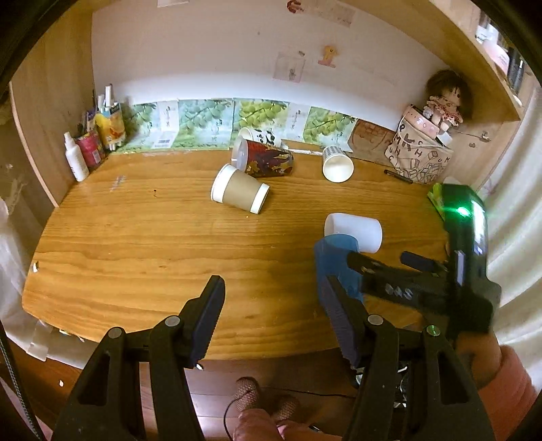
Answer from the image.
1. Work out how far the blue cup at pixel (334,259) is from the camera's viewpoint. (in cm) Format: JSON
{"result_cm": 26.1}
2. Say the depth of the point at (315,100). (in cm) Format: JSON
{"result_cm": 47.8}
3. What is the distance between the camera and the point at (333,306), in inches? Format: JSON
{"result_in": 3.7}
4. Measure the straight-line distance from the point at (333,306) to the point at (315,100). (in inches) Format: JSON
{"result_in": 21.5}
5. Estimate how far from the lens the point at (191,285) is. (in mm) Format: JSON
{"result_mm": 263}
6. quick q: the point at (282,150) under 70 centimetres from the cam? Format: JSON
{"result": true}
